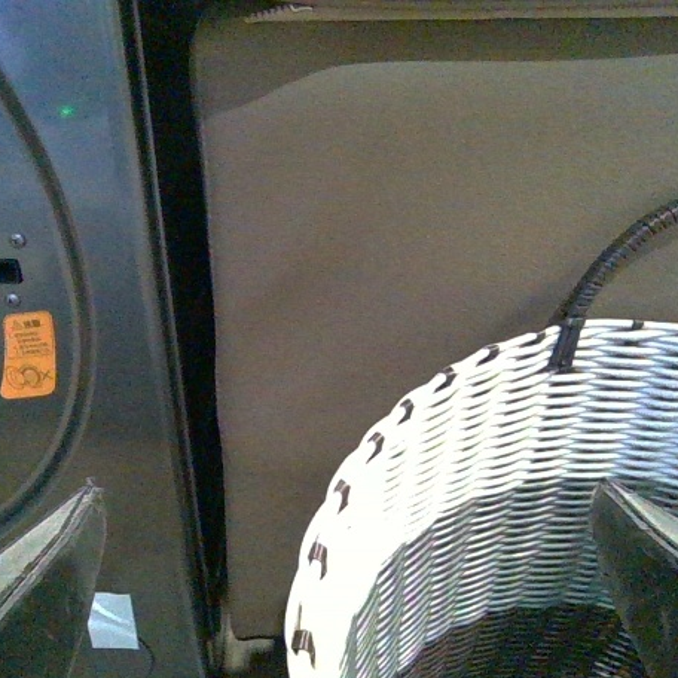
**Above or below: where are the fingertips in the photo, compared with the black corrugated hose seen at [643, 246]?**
below

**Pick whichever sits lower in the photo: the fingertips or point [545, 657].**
point [545, 657]

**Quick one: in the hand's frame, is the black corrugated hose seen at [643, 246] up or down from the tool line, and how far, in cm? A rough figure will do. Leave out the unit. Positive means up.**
-4

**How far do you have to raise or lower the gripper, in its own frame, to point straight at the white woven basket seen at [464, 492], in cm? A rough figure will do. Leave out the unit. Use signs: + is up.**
-18

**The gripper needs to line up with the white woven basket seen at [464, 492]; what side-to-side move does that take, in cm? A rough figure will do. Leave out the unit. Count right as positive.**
10

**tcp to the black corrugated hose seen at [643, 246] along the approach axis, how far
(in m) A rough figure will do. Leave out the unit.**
0.25

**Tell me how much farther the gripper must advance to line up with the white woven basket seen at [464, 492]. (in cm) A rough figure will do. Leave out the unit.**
20

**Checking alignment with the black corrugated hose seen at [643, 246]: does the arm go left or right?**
right

